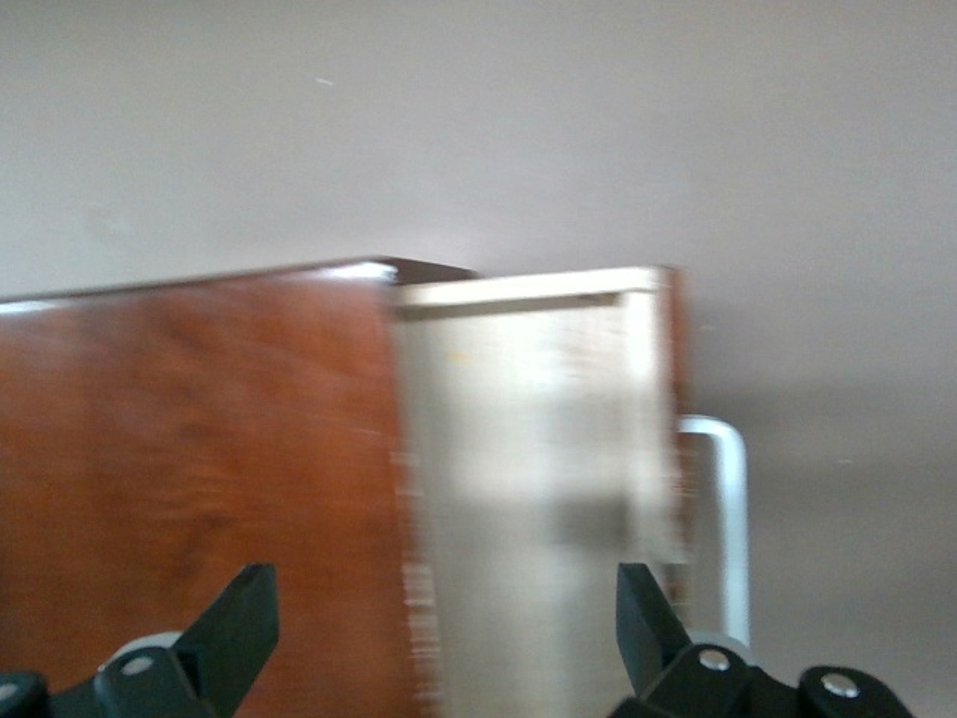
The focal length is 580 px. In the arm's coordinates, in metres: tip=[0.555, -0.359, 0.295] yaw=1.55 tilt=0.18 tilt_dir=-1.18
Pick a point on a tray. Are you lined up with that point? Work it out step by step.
Tray: at (524, 448)
Spot straight below the gripper: (513, 427)
Offset right in the image: about 0.005 m
Offset up in the image: about -0.012 m
Image right, in the arm's axes = (cos(yaw), sin(yaw)) = (cos(1.55), sin(1.55)) = (0.021, 1.000)
Image up, in the arm's axes = (-sin(yaw), cos(yaw)) = (-1.000, 0.021)
Move = offset right * image right + offset up * image up = 0.005 * (0.021, 1.000) + (-0.012) * (-1.000, 0.021) = (0.012, 0.005) m
New position = tip + move = (0.555, -0.359) + (0.012, 0.005) = (0.567, -0.354) m
Length of the move = sqrt(0.012^2 + 0.005^2) = 0.013 m
Lined up (within 0.02 m)? 0.013 < 0.02, so yes
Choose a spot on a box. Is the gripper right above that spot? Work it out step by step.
Box: at (195, 448)
Spot straight below the gripper: (513, 427)
Offset right in the image: about -0.146 m
Offset up in the image: about 0.007 m, ignoring height (the point only appears below the landing spot because of the viewpoint)
Image right, in the arm's axes = (cos(yaw), sin(yaw)) = (cos(1.55), sin(1.55)) = (0.021, 1.000)
Image up, in the arm's axes = (-sin(yaw), cos(yaw)) = (-1.000, 0.021)
Move = offset right * image right + offset up * image up = -0.146 * (0.021, 1.000) + 0.007 * (-1.000, 0.021) = (-0.010, -0.146) m
New position = tip + move = (0.555, -0.359) + (-0.010, -0.146) = (0.545, -0.505) m
Length of the move = sqrt((-0.010)^2 + (-0.146)^2) = 0.146 m
Lined up (within 0.02 m)? 0.146 >= 0.02, so no
